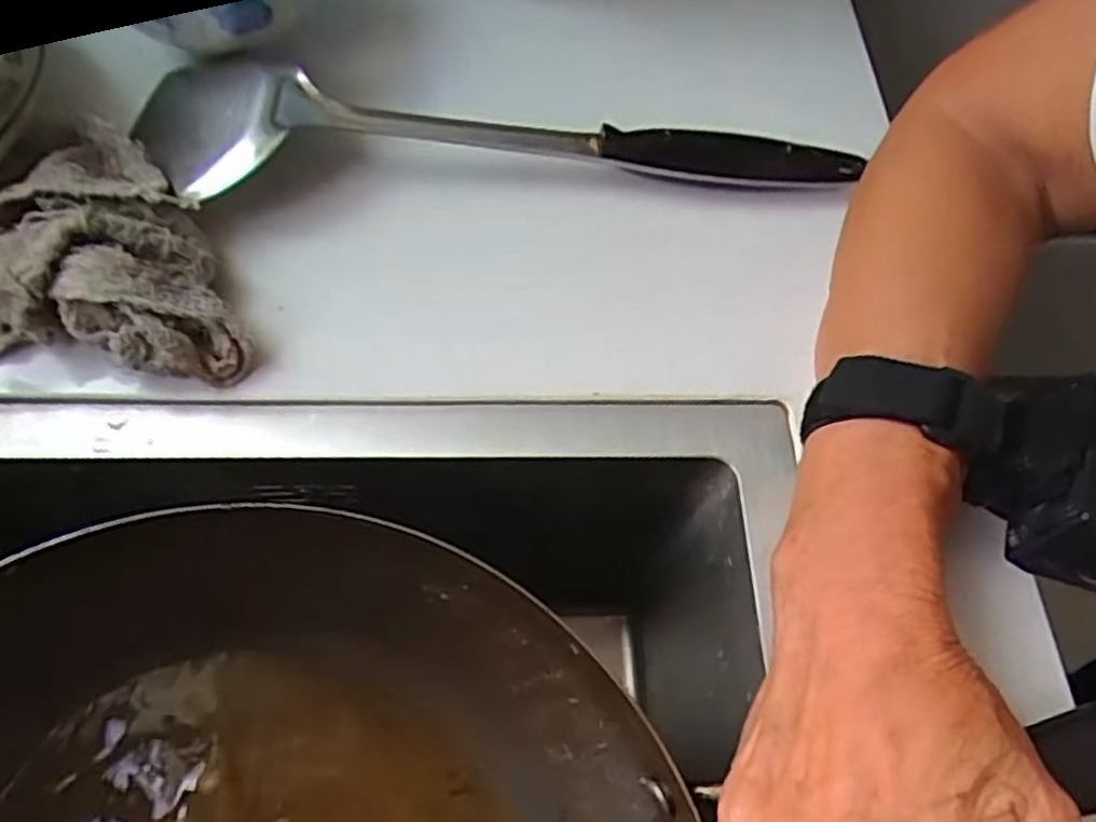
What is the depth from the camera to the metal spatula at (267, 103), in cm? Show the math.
Edges: (164, 171), (865, 158)
Real size across the line of sight ≈ 32.3 cm
Size in the image = √((865 − 164)² + (171 − 158)²) = 701 px
Focal length ≈ 760 px
Distance from the camera = focal length × real size / size in the image = 760 × 32.3 / 701 = 35.0 cm
